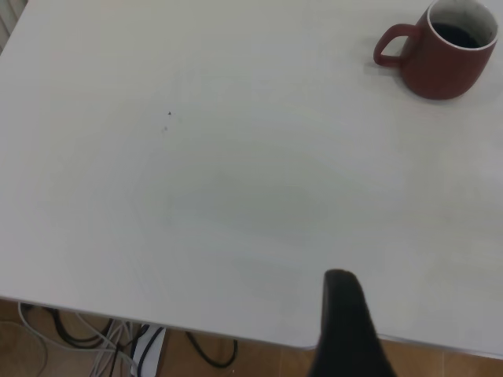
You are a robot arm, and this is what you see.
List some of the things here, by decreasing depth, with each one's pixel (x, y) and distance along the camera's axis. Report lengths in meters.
- black cable: [143, 329]; 1.238 m
- black cable: [196, 346]; 1.234 m
- black cable: [62, 332]; 1.234 m
- white power strip: [152, 359]; 1.202 m
- red mug: [451, 45]; 0.502 m

